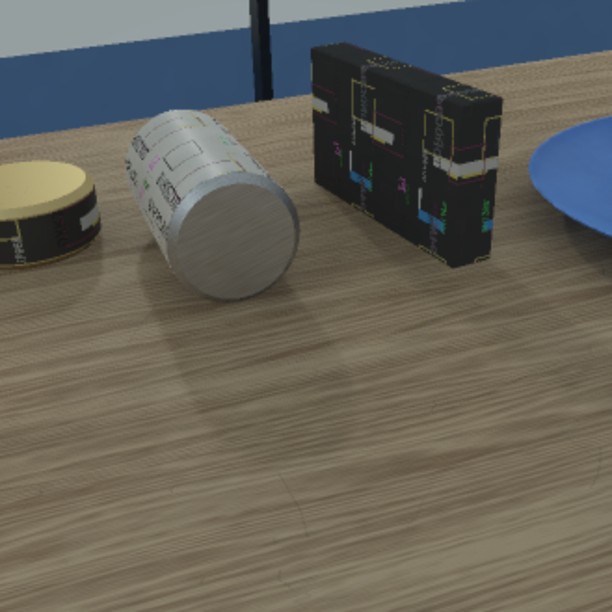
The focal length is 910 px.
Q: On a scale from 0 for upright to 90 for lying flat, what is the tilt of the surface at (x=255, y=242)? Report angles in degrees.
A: 0°
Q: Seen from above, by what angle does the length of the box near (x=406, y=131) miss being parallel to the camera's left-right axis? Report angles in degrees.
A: 62°
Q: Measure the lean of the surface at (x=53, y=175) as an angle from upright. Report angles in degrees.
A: 90°
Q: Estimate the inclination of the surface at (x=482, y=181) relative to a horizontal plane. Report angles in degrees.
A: 90°
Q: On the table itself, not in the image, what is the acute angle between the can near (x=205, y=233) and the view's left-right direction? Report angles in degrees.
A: 71°
